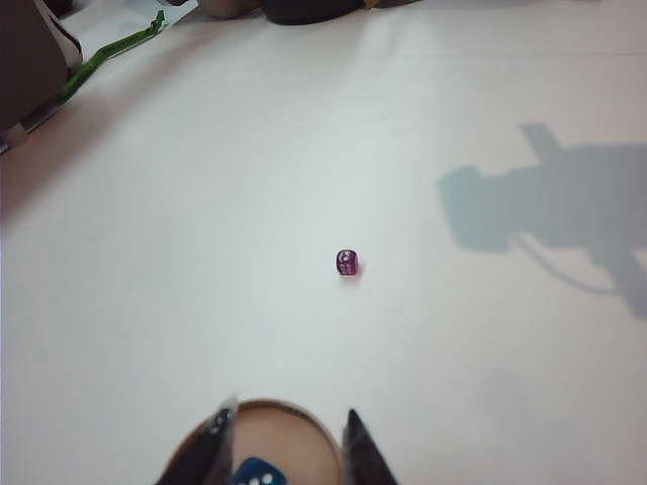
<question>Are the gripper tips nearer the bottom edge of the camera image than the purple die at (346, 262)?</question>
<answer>yes</answer>
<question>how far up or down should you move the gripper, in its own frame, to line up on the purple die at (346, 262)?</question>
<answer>down 6.8 cm</answer>
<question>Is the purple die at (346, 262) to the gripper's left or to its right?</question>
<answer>right</answer>
